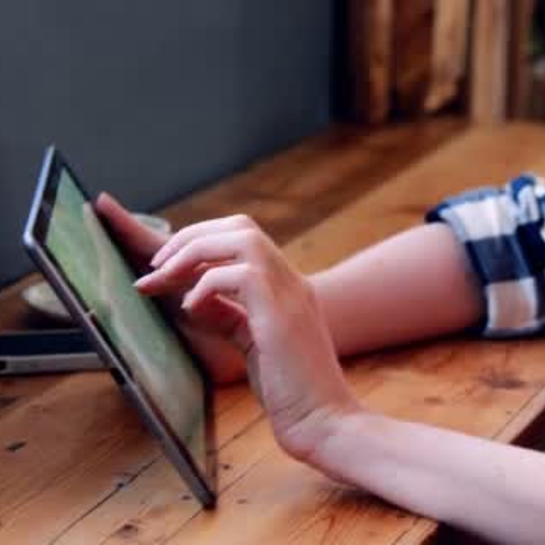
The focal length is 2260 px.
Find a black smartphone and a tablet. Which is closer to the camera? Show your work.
Black smartphone: at (21, 353), depth ≈ 160.6 cm
Tablet: at (123, 324), depth ≈ 143.4 cm
Depths: 143.4 < 160.6
Closer: tablet
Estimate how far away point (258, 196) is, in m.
2.005
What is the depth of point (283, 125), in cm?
215.8
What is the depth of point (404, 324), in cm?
166.4
